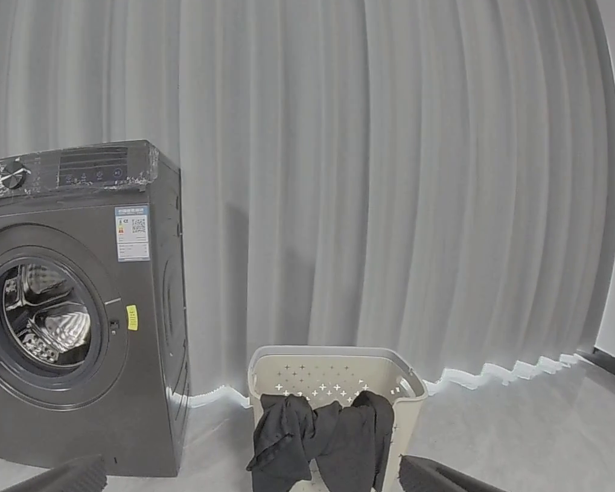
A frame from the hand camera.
Could you estimate how far the basket at (334, 376) is from the camera, in centimetres?
Answer: Approximately 80.4 cm.
How far away does the point at (513, 236) sit from the point where this was shot, in centimetres?
Answer: Approximately 127.3 cm.
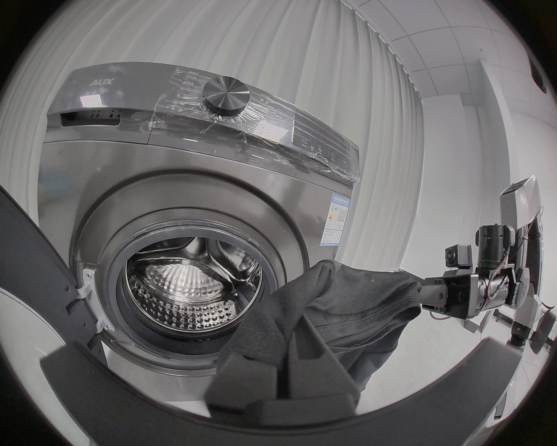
Could you estimate how far the point at (157, 277) is from the camera, in centimetres?
Answer: Approximately 42.2 cm.
How far away does the point at (316, 242) sit from the point where this was shot, in centimetres?
Answer: Approximately 29.5 cm.
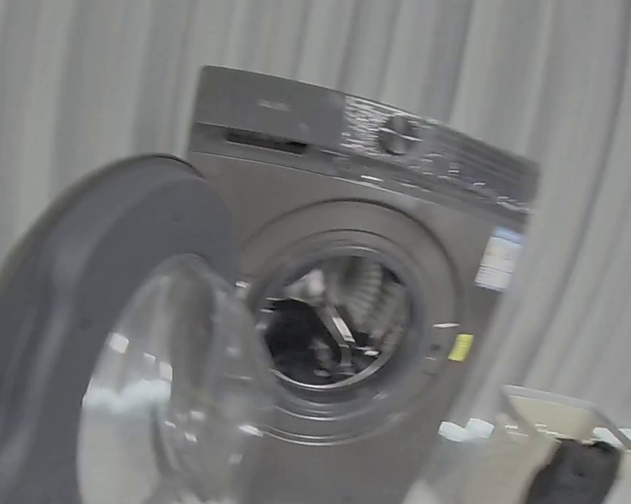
Could you estimate how far the point at (463, 296) is from the camera, in centimetres?
Answer: Approximately 67.6 cm.
How far away does the open door at (58, 379) sit from the point where this was shot, in centimetres?
Answer: Approximately 17.9 cm.
